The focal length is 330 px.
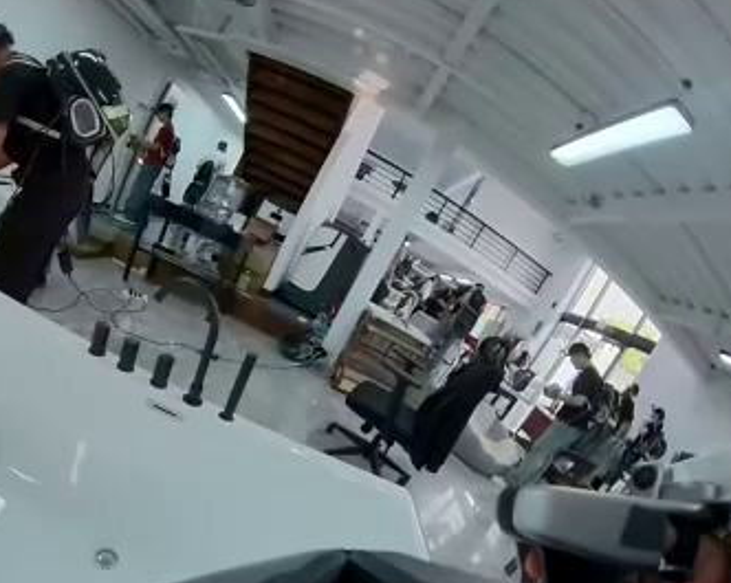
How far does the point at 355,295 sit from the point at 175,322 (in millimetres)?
1521

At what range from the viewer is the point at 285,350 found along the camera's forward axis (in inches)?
102.61

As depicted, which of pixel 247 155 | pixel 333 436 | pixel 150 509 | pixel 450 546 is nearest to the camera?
pixel 150 509

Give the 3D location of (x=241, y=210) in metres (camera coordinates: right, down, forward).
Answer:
(-1.310, -0.915, 3.521)

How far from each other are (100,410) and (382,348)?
222.1cm

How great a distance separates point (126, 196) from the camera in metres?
3.33

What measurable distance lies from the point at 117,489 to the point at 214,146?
15.817 feet

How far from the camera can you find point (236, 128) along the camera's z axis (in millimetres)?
4350

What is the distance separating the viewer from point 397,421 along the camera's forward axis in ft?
4.70

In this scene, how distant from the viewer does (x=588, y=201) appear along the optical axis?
9.145ft

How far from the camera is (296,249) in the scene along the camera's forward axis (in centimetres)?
323.5

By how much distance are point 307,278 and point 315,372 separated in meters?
1.02

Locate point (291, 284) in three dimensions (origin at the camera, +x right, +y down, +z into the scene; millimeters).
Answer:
(-720, -79, 3264)

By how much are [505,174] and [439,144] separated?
0.64 m

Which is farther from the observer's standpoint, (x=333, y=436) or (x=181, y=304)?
(x=181, y=304)

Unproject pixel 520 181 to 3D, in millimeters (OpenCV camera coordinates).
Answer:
(1383, -1043, 2951)

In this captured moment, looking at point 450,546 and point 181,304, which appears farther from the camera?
point 181,304

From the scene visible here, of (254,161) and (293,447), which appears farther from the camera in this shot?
(254,161)

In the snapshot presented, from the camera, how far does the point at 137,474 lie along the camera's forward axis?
54.7 centimetres

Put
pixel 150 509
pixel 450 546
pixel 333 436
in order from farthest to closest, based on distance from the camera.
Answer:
pixel 333 436 > pixel 450 546 > pixel 150 509

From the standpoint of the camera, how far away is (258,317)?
2871 mm

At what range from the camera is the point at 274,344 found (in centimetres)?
275.5

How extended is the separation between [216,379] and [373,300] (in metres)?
1.85
